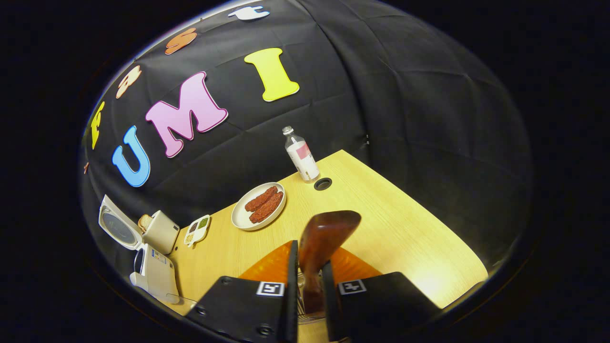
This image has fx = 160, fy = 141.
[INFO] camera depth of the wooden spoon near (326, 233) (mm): 77
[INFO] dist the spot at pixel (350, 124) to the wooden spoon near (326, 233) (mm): 764
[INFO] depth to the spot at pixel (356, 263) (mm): 90
